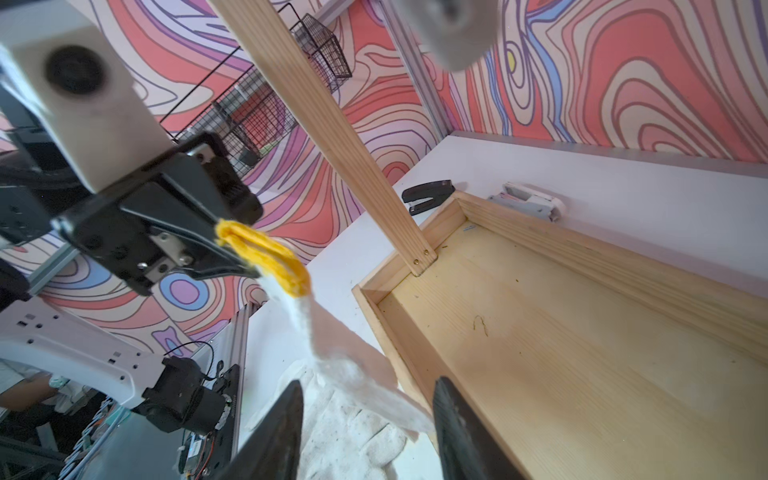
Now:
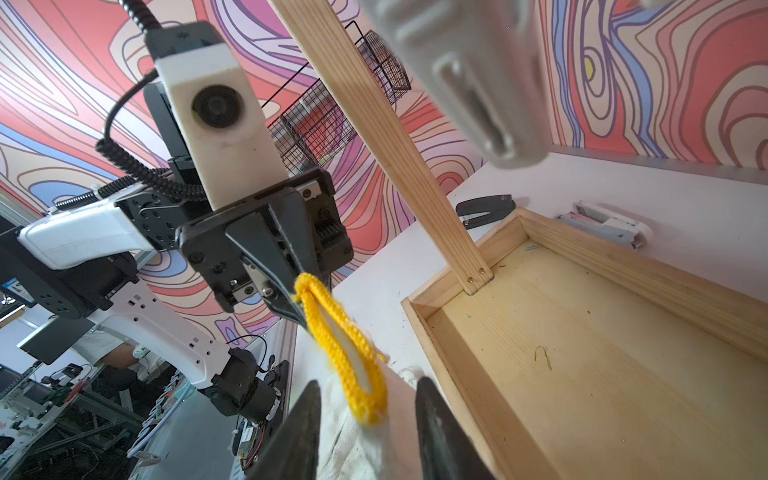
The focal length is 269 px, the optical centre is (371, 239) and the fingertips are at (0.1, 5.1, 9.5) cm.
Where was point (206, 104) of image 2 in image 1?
[60, 67]
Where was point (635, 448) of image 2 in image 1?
[554, 392]
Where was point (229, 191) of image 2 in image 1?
[109, 167]
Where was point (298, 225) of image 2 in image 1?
[202, 186]
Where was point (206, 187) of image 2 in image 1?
[77, 166]
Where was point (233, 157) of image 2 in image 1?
[105, 127]
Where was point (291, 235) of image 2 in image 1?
[197, 194]
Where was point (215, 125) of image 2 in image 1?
[75, 91]
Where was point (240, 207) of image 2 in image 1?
[128, 182]
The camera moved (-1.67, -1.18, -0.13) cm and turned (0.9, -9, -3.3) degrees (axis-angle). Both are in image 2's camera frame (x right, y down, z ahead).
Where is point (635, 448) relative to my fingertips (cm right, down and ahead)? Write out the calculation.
Match in image 1: (554, 392)
Lens distortion: small
Without the rotation = (554, 392) rotated by (-0.9, 9, 3.3) degrees = (615, 432)
Parallax in x = 615 - 635 = -20 px
Pixels from centre = 615 - 371 = 244 px
Depth = (focal length * move right - pixels from centre * move ahead) / parallax = (269 * (-1.67) - 244 * (-0.13)) / (-20) = (-449.23 - (-31.72)) / (-20) = -417.51 / (-20) = 20.9 cm
Right of the camera ≈ 20.6 cm
Down from the camera ≈ 15.1 cm
Offset = (right, down, depth) - fingertips = (20.6, 15.1, 20.9) - (0.1, 5.1, 9.5) = (20.5, 10.0, 11.4) cm
Between the fingers? no
